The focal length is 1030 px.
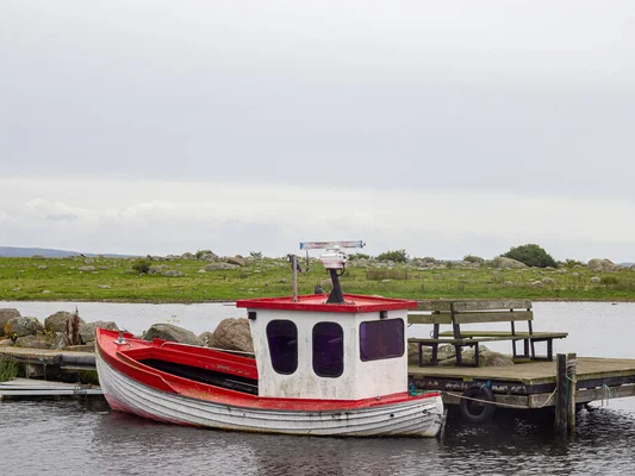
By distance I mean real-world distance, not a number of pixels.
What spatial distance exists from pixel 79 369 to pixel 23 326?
22.8ft

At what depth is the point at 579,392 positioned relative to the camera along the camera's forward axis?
25.2 metres

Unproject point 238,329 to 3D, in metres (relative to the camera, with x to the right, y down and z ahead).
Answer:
(-2.47, 2.87, 32.44)

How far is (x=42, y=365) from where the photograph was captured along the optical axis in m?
34.1

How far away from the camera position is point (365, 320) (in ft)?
77.7

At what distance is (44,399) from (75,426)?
475 cm

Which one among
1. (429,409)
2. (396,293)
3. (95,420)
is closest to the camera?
(429,409)

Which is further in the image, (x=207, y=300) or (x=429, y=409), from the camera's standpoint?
(x=207, y=300)

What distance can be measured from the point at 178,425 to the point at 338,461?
19.6 feet

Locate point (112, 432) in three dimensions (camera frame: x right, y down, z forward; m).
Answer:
(-5.14, 4.89, 25.89)

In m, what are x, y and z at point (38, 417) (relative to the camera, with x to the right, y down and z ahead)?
(-7.56, 4.86, 28.03)

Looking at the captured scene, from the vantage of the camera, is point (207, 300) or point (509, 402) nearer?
point (509, 402)

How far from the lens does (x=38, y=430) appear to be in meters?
26.1

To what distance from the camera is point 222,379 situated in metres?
28.4

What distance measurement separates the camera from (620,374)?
26080mm

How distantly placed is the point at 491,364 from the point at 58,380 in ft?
48.4

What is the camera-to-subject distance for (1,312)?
3990 centimetres

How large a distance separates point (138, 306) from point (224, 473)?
148ft

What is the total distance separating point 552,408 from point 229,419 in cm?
878

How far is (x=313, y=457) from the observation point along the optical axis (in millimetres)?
22065

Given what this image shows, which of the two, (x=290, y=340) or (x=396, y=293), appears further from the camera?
(x=396, y=293)

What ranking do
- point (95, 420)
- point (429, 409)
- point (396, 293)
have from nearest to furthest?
point (429, 409) → point (95, 420) → point (396, 293)

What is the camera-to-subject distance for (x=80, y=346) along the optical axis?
35.5 m
